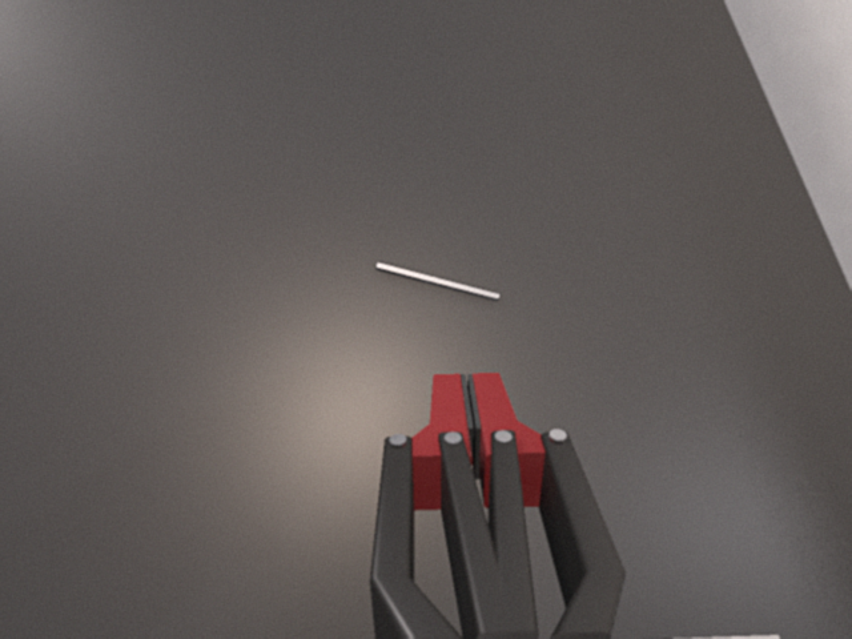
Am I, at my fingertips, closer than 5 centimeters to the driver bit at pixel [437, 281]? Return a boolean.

false

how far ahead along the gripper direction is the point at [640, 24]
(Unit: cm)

18.9 centimeters more.

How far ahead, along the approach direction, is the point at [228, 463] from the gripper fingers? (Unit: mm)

About 13 millimeters, forward only.

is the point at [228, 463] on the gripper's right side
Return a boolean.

false

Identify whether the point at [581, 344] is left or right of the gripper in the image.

Right, that's it.

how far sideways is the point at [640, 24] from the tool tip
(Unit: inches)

About 4.3 inches to the right.

